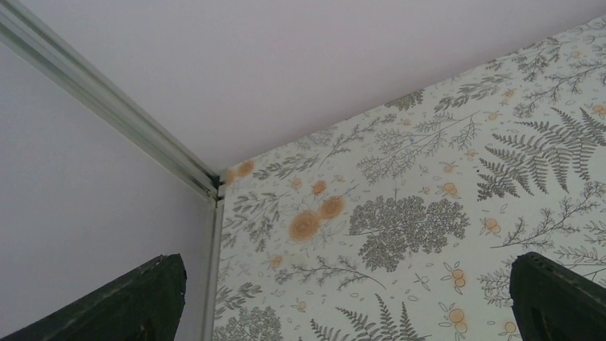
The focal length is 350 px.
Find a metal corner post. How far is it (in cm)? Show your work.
Pixel: (104, 109)
Edges: (93, 111), (114, 86)
Apparent size = √((114 - 93)² + (111 - 86)²) = 33 px
True size ≈ 4.0 cm
Distance from the camera = focal length × true size / apparent size = 350 × 4.0 / 33 = 42.4 cm
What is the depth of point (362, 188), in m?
0.427
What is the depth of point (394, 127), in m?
0.468
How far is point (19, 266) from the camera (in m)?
0.286
